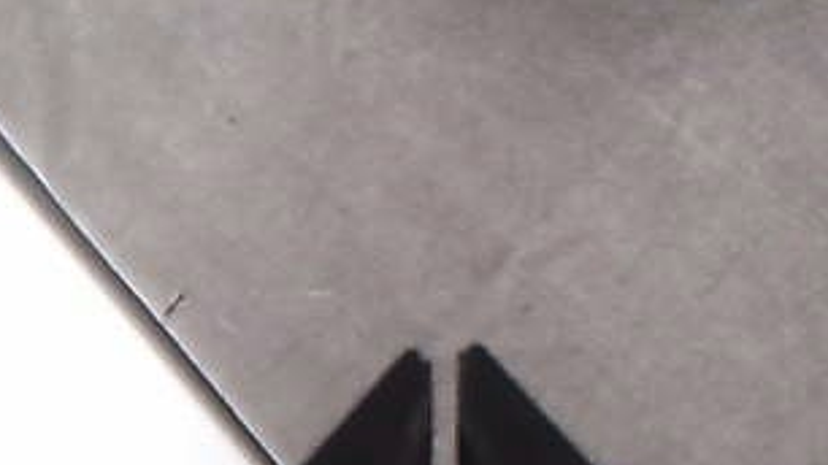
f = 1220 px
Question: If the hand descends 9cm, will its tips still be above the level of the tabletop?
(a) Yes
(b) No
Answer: (a)

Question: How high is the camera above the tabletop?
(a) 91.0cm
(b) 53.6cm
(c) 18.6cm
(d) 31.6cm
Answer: (d)

